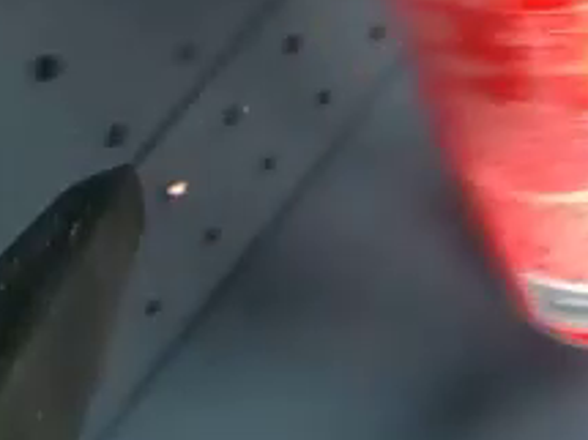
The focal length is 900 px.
Query: Find the depth of the surface at (146, 356). (in mm) Digits only.
Result: 246
Query: Could you estimate how far the surface at (335, 334) is from the camera in mm? Digits only.
Result: 237
Query: What's the straight distance from the surface at (146, 356) over to the surface at (247, 222) in mm? Digits only.
Result: 45
Query: Tell me the distance between the camera and the surface at (192, 397). (in mm) Digits only.
Result: 243
Query: Which one is more in the foreground, the surface at (247, 222) or the surface at (50, 296)?
Result: surface at (50, 296)
